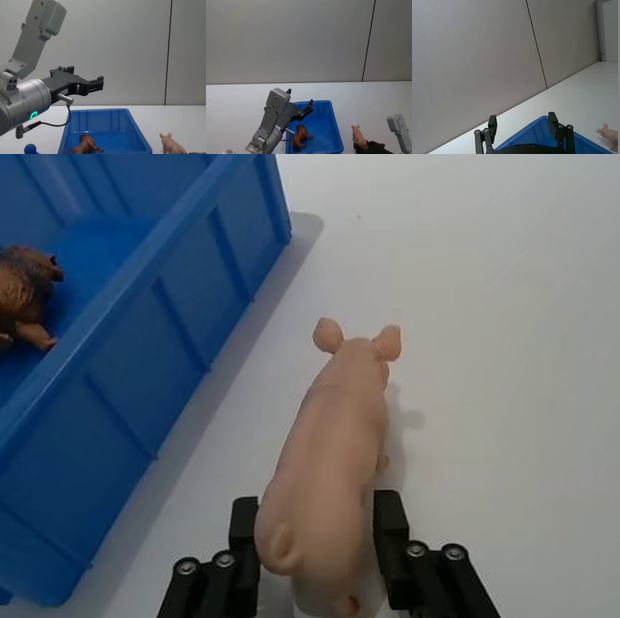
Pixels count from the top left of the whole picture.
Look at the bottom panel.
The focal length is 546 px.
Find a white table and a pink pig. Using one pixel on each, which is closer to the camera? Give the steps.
White table: pixel (552, 252), depth ≈ 25.6 cm
Pink pig: pixel (338, 435), depth ≈ 16.4 cm
Comparison: 16.4 < 25.6
Answer: pink pig
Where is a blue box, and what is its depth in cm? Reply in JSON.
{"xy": [143, 365], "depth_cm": 20.3}
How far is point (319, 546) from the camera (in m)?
0.15
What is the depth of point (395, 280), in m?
0.27
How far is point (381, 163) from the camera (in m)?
0.34
